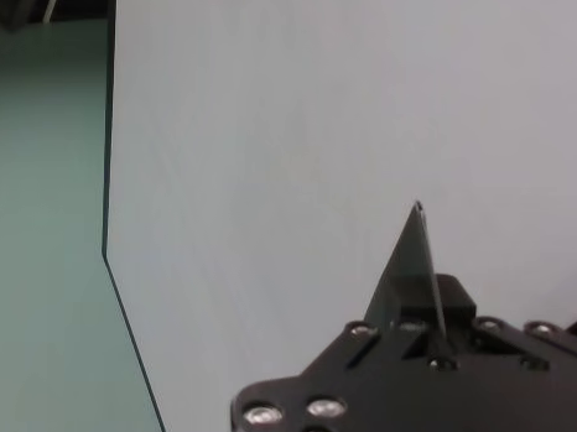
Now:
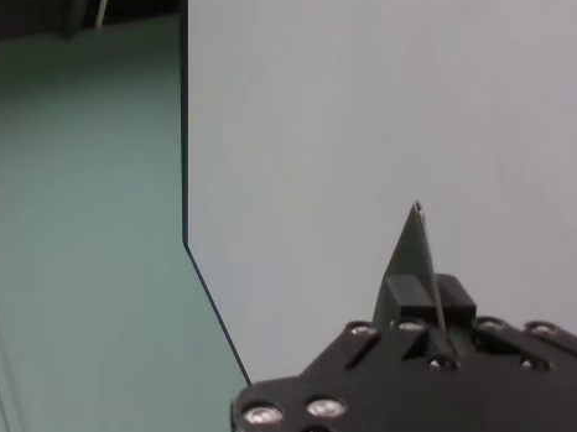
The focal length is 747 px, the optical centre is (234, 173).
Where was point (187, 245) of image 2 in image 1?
[105, 256]
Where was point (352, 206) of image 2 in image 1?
[242, 248]
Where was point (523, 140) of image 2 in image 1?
[369, 218]
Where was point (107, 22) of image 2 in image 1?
[54, 19]
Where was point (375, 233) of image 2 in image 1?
[259, 276]
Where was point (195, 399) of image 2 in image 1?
[109, 404]
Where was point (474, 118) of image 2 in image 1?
[335, 190]
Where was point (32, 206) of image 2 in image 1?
out of view
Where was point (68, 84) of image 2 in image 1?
[10, 79]
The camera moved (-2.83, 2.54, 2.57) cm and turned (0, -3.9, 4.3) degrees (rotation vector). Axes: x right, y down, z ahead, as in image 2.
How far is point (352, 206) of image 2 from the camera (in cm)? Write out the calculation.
In image 1: (242, 248)
Lens distortion: small
Without the rotation = (242, 248) rotated by (0, 3.9, -4.3) degrees = (299, 246)
Shift in x = 299 - 352 = -53 px
Pixels from centre = 299 - 234 = 65 px
Depth = (focal length * move right - pixels from centre * move ahead) / shift = (747 * (-2.83) - 65 * 2.57) / (-53) = (-2114.01 - 167.05) / (-53) = -2281.06 / (-53) = 43.0 cm
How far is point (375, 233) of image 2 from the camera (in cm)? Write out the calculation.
In image 1: (259, 276)
Lens distortion: small
Without the rotation = (259, 276) rotated by (0, 3.9, -4.3) degrees = (318, 272)
Shift in x = 318 - 375 = -57 px
Pixels from centre = 318 - 234 = 84 px
Depth = (focal length * move right - pixels from centre * move ahead) / shift = (747 * (-2.83) - 84 * 2.57) / (-57) = (-2114.01 - 215.88) / (-57) = -2329.89 / (-57) = 40.9 cm
